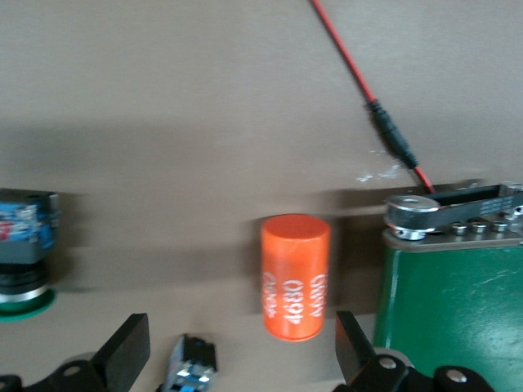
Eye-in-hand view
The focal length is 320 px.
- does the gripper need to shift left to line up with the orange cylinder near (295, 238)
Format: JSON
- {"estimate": false}
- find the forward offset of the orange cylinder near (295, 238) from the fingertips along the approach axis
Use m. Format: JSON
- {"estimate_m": 0.039}
